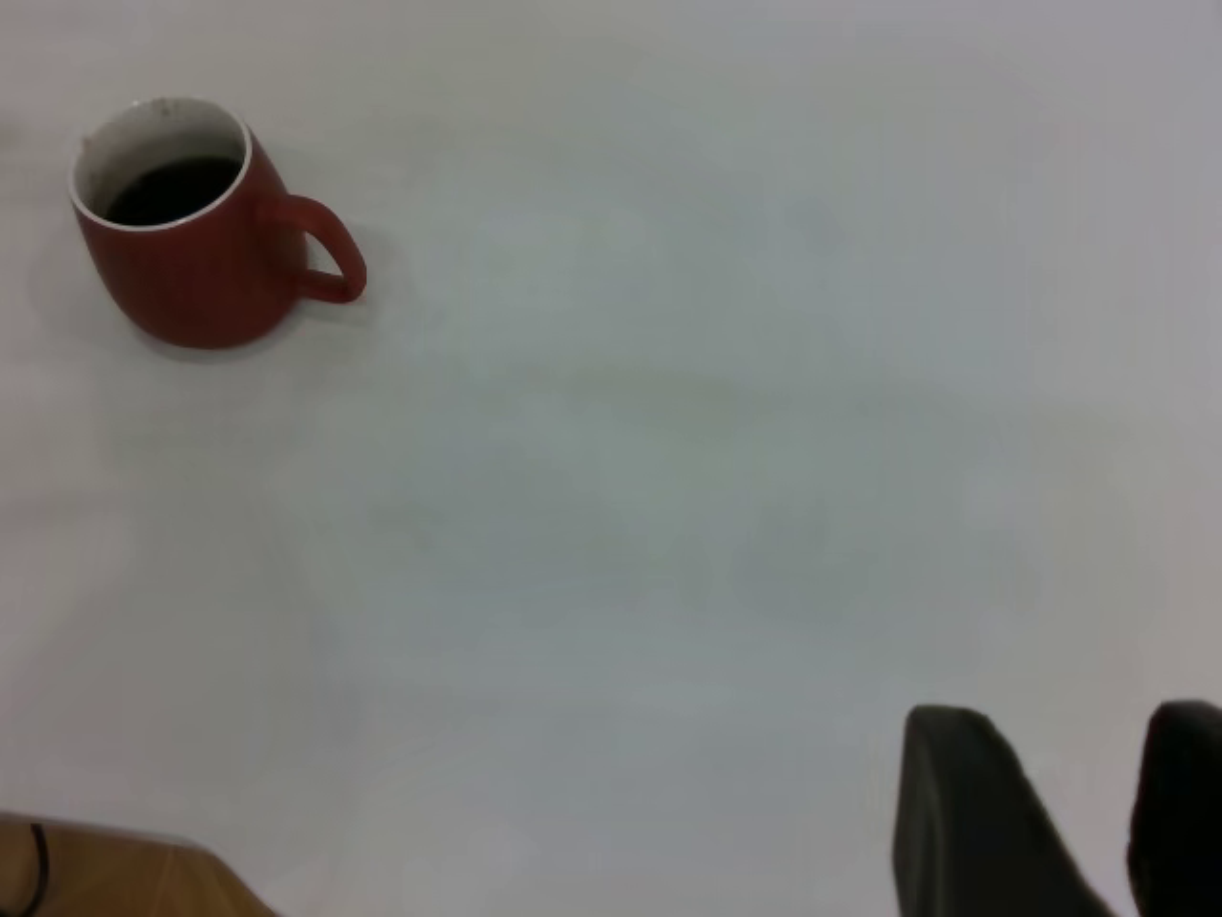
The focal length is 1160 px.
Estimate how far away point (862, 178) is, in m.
0.636
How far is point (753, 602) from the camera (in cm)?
51.2
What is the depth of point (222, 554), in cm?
52.1
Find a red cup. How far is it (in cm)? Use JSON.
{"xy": [193, 268], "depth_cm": 52.1}
